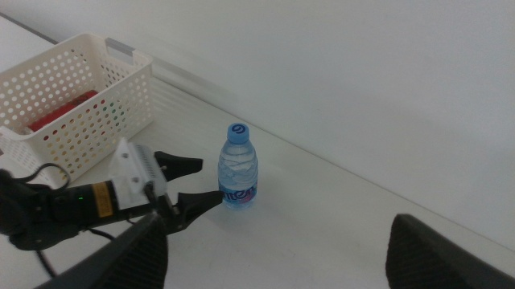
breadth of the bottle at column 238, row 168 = 6 cm
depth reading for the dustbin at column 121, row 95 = 63 cm
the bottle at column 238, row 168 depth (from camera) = 54 cm
